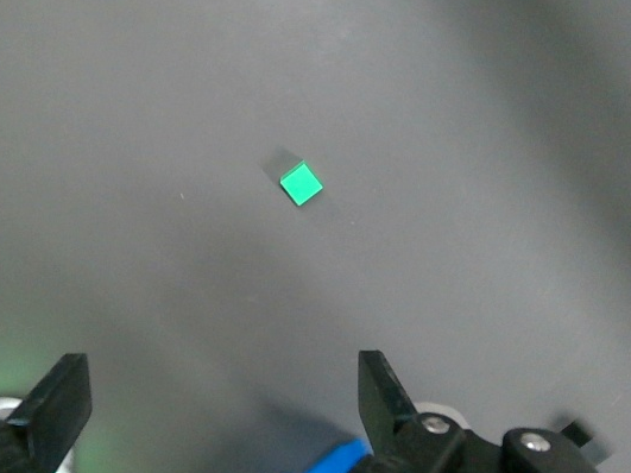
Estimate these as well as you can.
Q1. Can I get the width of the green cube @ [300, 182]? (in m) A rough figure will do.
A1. 0.04

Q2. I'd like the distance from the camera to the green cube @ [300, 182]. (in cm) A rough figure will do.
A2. 54

